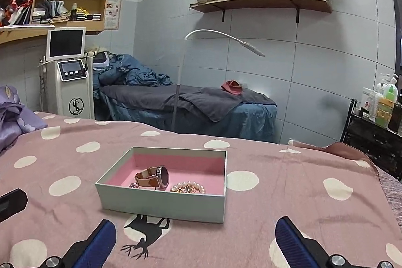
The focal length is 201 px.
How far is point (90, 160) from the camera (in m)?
0.427
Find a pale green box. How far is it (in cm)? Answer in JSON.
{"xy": [164, 202], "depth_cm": 26.9}
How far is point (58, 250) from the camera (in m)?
0.193
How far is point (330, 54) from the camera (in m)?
0.936
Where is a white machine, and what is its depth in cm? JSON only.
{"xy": [71, 86], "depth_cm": 121.0}
